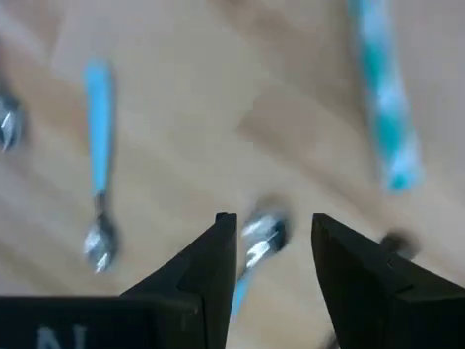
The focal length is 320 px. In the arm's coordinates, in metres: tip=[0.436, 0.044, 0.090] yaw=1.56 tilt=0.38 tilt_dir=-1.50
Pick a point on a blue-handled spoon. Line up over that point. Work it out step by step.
Blue-handled spoon: at (258, 242)
Going straight down, the gripper lands at: (325, 156)
Gap right in the image: about -0.037 m
Gap up in the image: about -0.062 m
Image right, in the arm's axes = (cos(yaw), sin(yaw)) = (cos(1.56), sin(1.56)) = (0.011, 1.000)
Image up, in the arm's axes = (-sin(yaw), cos(yaw)) = (-1.000, 0.011)
Move = gap right * image right + gap up * image up = -0.037 * (0.011, 1.000) + (-0.062) * (-1.000, 0.011) = (0.062, -0.038) m
New position = tip + move = (0.436, 0.044) + (0.062, -0.038) = (0.498, 0.006) m
Length of the move = sqrt(0.062^2 + (-0.038)^2) = 0.073 m
Lined up before the move (within 0.02 m)? 0.073 >= 0.02, so no
